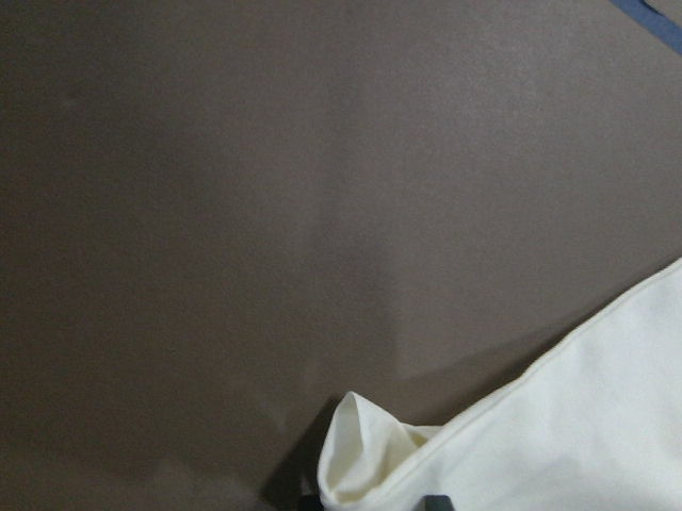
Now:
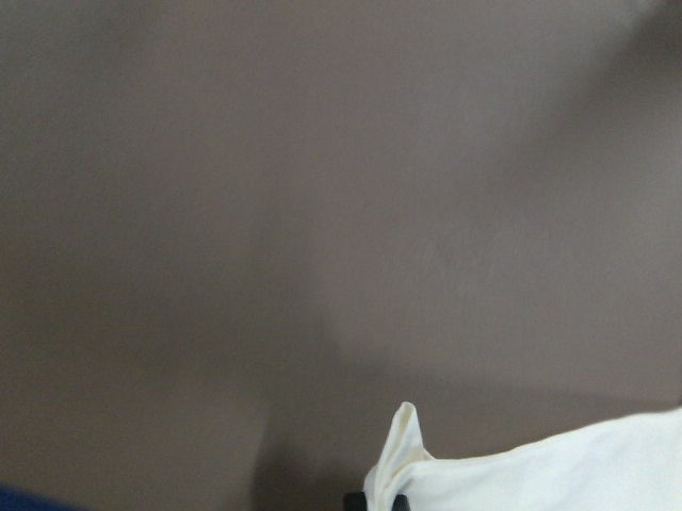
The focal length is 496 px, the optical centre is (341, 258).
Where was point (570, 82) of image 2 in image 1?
out of view
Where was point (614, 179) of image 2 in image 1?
out of view
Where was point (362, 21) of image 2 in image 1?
out of view
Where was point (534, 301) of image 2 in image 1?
out of view
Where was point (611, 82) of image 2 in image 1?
out of view
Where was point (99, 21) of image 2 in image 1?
out of view
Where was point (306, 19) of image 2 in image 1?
out of view
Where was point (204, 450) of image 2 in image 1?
out of view
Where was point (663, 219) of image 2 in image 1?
out of view
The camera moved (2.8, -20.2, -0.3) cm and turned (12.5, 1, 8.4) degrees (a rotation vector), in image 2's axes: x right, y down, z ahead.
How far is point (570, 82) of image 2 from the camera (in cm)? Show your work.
Same point in image 1: out of view, so can't triangulate
Depth by eye ≈ 29.2 cm
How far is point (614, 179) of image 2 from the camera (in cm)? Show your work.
Same point in image 1: out of view, so can't triangulate
Depth by eye ≈ 28.4 cm
